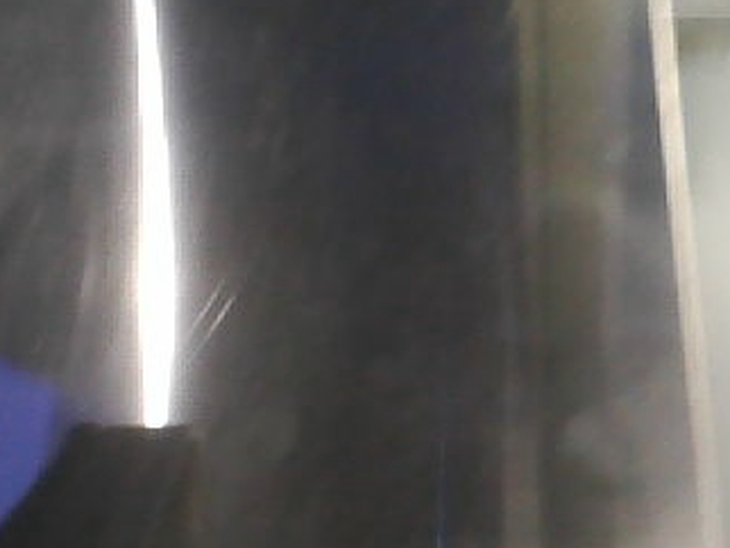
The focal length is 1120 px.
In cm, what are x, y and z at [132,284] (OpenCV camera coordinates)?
(-5.6, 0.2, 28.6)

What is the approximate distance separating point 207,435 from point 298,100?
0.092 meters

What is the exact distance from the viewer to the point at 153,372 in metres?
0.274

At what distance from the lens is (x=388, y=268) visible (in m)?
0.277

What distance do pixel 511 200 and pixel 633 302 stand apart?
40mm

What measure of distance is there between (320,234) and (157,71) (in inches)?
2.79

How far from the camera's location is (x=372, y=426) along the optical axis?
26.1 cm

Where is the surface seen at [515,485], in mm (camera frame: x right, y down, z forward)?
(33, 47, 251)

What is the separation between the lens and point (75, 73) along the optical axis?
1.044ft

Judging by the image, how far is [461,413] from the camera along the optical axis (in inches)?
10.23

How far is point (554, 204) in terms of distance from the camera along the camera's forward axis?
27.7 cm

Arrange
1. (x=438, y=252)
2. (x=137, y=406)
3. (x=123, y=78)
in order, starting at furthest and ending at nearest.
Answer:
1. (x=123, y=78)
2. (x=438, y=252)
3. (x=137, y=406)

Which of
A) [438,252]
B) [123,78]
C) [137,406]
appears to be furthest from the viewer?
[123,78]

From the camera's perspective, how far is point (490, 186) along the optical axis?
0.282 meters

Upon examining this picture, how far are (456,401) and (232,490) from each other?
0.173 feet

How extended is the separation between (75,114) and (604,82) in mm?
142

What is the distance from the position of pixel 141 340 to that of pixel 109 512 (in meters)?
0.179

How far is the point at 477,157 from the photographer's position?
0.286 metres

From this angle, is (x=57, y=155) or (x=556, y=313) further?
(x=57, y=155)

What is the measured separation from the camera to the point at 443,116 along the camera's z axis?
0.293 metres

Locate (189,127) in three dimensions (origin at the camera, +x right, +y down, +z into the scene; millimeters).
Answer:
(-46, -39, 303)

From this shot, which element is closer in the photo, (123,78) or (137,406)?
(137,406)
